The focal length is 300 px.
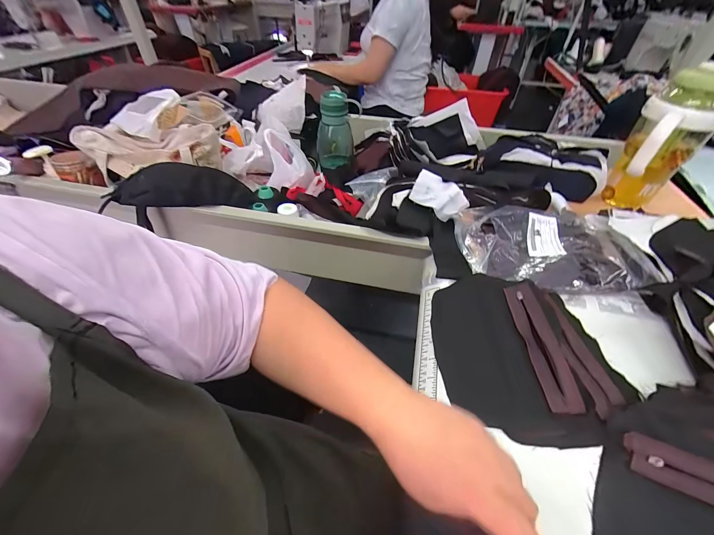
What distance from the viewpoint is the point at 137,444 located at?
15.2cm

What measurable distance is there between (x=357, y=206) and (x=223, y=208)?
10.54 inches

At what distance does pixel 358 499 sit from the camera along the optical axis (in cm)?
39.6

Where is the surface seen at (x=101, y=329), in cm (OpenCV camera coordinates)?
(-14.4, 3.5, 16.9)

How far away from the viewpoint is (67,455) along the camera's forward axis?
4.95 inches

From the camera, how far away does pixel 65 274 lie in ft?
0.523

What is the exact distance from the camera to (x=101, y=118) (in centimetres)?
75.7

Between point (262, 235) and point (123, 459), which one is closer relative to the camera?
point (123, 459)

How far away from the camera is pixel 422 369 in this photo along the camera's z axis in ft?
1.248

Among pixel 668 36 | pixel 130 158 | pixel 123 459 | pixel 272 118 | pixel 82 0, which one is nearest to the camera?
pixel 123 459

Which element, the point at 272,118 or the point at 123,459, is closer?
the point at 123,459

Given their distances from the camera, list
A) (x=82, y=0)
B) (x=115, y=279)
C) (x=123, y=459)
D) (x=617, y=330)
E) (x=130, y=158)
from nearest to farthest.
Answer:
(x=123, y=459) → (x=115, y=279) → (x=617, y=330) → (x=130, y=158) → (x=82, y=0)

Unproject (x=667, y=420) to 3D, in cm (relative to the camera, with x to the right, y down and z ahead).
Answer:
(30.7, 15.1, 29.8)

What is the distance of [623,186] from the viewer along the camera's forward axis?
0.591 metres

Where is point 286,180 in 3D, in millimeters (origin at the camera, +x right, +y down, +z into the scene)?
(-156, -194, 669)

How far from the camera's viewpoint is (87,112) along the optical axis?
0.755 metres

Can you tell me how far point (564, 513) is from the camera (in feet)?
0.889

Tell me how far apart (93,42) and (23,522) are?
2.232 m

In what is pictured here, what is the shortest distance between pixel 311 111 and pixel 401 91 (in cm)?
56.9

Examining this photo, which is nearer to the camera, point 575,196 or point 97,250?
point 97,250

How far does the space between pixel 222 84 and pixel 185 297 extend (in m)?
0.883

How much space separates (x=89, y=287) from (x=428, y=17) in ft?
4.638

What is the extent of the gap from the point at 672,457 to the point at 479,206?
15.64 inches
